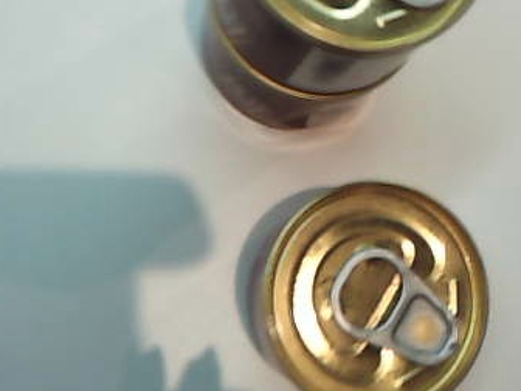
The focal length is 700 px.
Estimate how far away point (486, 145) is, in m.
0.214
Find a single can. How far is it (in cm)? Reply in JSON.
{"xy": [379, 300], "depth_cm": 16.3}
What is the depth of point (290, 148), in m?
0.201
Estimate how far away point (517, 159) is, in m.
0.216
